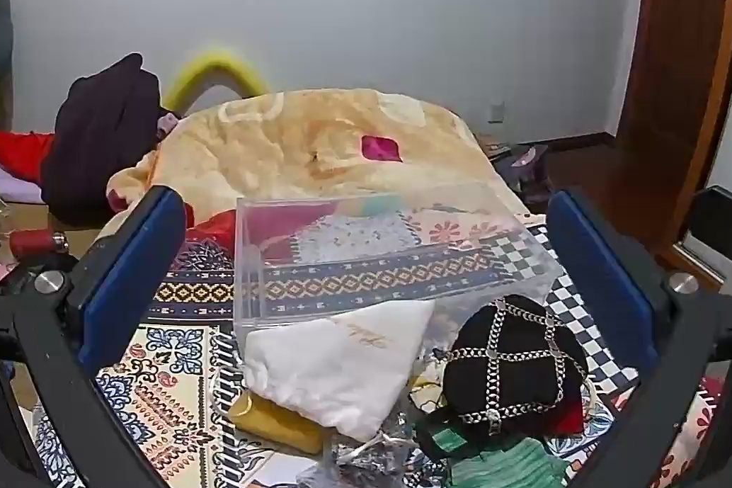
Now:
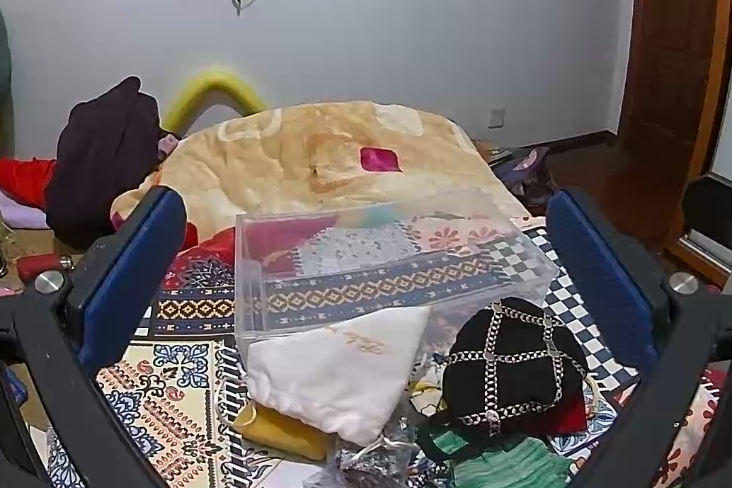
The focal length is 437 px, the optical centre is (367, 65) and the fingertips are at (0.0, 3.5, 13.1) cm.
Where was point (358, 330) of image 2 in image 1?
[360, 322]
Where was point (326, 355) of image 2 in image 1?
[327, 347]
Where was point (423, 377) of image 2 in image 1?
[423, 373]
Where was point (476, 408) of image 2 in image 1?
[477, 406]
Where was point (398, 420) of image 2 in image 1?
[397, 415]
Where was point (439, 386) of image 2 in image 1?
[440, 382]
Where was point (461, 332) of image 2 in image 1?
[463, 328]
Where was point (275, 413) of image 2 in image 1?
[271, 404]
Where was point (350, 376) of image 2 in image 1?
[351, 369]
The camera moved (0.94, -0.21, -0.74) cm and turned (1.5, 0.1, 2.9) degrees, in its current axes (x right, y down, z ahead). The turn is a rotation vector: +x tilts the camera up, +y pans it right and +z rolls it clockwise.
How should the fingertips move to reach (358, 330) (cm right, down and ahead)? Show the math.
Same point in image 1: (360, 322)
Lens distortion: too large to triangulate
Estimated depth ≈ 24.7 cm
Right of the camera ≈ -0.6 cm
Down from the camera ≈ 17.3 cm
From the fingertips = (right, down, depth) − fingertips = (-0.6, 17.3, 24.7) − (0.0, 3.5, 13.1) = (-0.6, 13.8, 11.6) cm
Between the fingers? no
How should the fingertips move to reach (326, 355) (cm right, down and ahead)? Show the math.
Same point in image 1: (327, 347)
Lens distortion: too large to triangulate
Estimated depth ≈ 23.0 cm
Right of the camera ≈ -2.6 cm
Down from the camera ≈ 18.3 cm
From the fingertips = (right, down, depth) − fingertips = (-2.6, 18.3, 23.0) − (0.0, 3.5, 13.1) = (-2.6, 14.8, 9.9) cm
Between the fingers? no
